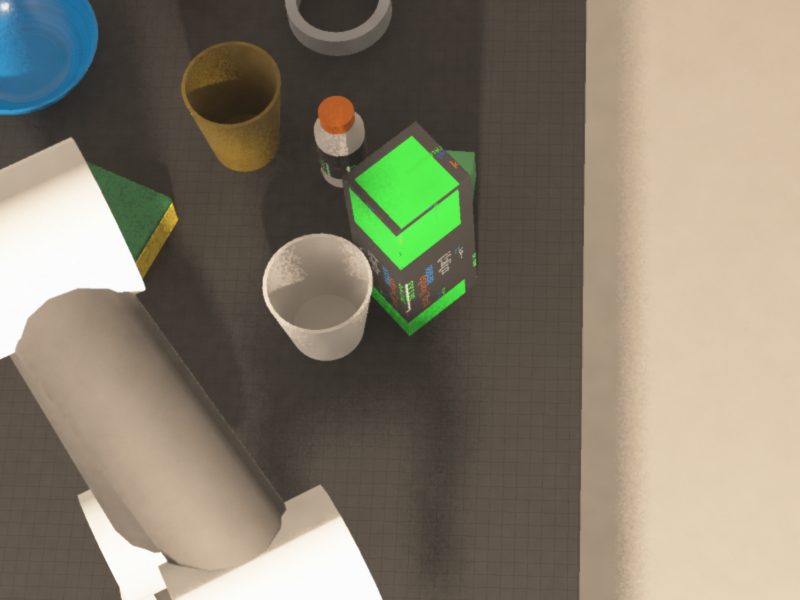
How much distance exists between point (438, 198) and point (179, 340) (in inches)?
11.77

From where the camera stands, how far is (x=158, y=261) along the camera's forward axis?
173.0cm

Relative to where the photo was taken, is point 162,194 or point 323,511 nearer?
point 323,511

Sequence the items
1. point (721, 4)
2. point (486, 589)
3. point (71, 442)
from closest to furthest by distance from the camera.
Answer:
point (71, 442) → point (486, 589) → point (721, 4)

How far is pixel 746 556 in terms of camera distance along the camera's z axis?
239.8 cm

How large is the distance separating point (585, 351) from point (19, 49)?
953 mm

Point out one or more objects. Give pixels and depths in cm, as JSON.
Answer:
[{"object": "cup", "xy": [236, 98], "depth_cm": 176.2}, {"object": "box", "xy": [413, 226], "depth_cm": 152.5}]

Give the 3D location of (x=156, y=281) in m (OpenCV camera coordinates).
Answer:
(-0.209, -0.016, 1.722)

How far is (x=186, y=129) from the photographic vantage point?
5.852 ft

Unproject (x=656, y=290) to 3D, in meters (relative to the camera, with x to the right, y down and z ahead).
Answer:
(0.327, -0.012, 2.552)

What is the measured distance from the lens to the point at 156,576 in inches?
56.02

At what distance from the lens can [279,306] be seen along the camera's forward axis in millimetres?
1652

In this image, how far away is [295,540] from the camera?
40.33 inches

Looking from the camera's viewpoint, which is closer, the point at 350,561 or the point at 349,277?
the point at 350,561

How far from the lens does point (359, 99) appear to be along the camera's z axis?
70.32 inches

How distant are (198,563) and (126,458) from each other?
65mm

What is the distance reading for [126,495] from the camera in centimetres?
103.4

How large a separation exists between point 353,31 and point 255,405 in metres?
0.358
